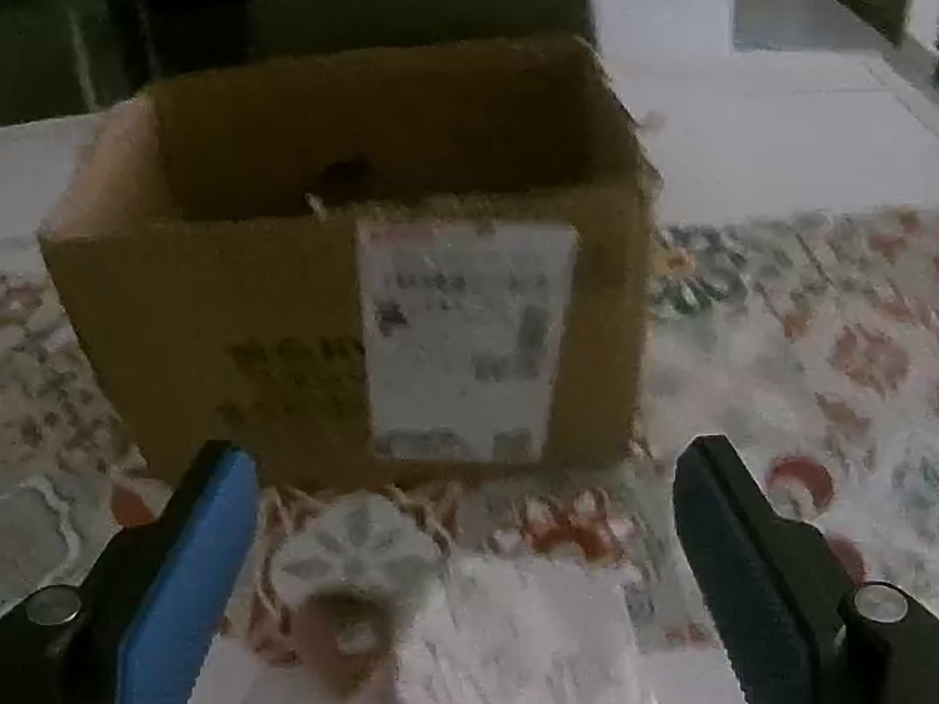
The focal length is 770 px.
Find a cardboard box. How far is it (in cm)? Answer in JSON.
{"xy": [365, 268], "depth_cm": 27.0}
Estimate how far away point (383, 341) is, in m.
0.292
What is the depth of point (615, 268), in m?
0.274
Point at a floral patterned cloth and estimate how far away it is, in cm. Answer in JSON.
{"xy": [922, 387], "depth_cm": 36.1}
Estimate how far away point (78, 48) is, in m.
0.787
